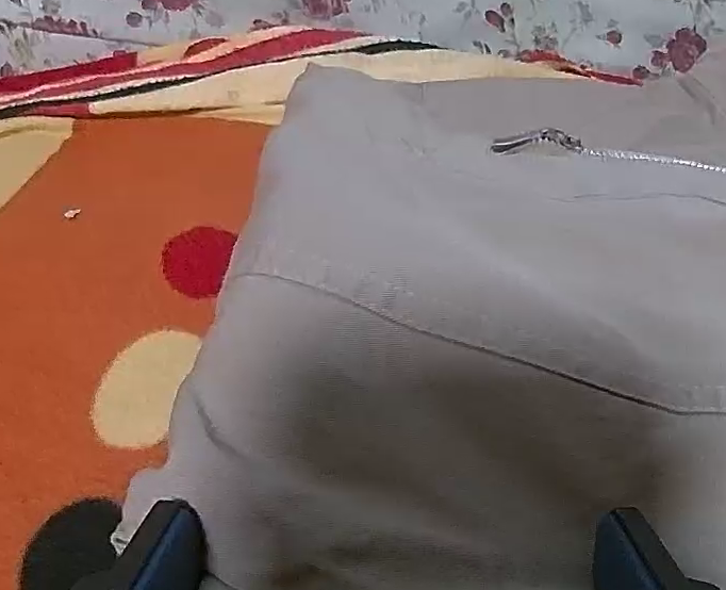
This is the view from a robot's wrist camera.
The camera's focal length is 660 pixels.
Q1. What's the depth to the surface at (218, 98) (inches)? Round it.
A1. around 11 inches

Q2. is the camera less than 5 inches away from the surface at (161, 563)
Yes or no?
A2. yes

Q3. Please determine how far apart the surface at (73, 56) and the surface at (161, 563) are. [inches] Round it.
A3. around 12 inches

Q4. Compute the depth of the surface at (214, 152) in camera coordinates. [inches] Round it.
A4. around 10 inches

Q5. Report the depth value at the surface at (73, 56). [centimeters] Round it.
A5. around 32 centimeters

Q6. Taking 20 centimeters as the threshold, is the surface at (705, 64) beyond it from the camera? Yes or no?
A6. yes

